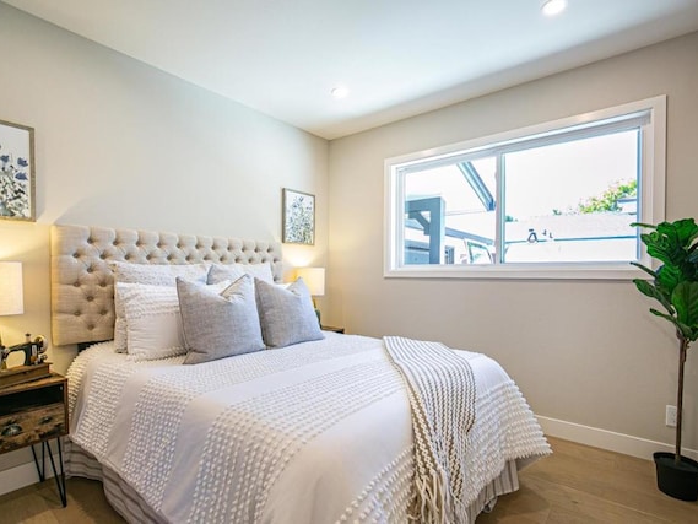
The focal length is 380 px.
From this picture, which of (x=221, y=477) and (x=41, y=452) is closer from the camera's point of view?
(x=221, y=477)

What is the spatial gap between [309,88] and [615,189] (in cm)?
235

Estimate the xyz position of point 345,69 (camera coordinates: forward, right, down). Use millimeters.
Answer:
(2695, -28, -1376)

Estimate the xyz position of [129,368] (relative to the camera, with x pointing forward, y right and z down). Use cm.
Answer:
(178, -105, 51)

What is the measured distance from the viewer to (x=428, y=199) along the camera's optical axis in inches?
143

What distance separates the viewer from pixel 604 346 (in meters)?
2.57

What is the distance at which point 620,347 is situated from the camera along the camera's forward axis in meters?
2.51

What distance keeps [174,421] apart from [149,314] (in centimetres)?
84

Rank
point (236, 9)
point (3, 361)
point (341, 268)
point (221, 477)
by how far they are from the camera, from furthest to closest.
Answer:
point (341, 268) > point (236, 9) > point (3, 361) > point (221, 477)

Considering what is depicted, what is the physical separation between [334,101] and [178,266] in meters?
1.86

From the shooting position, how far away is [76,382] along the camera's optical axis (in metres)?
1.98

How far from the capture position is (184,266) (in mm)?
2558

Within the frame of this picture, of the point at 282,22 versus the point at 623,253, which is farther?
the point at 623,253

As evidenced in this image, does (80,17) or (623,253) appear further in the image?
(623,253)

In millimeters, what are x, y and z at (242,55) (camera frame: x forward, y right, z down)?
(2516, -717, -1381)

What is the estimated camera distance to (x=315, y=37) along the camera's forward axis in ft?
7.63

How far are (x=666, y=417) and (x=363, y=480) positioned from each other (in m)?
2.35

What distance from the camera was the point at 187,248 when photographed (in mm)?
2773

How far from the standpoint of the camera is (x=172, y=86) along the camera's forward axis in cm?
277

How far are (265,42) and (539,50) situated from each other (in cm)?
177

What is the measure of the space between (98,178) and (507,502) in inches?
118

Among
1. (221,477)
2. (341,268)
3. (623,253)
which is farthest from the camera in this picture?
(341,268)

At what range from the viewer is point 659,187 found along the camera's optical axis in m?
2.38
